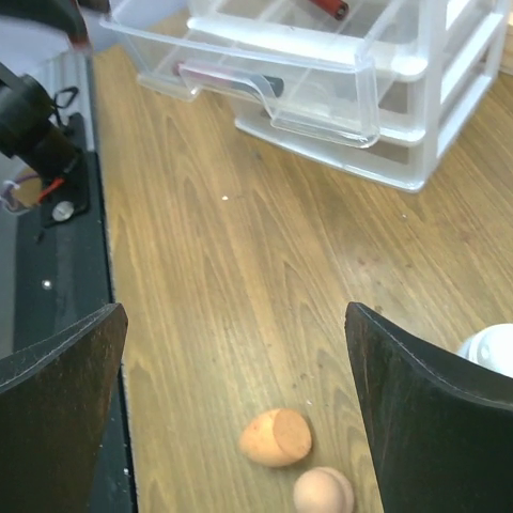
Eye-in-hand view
Tell me the sideways offset of the white bottle relative to the end effector.
113 millimeters to the right
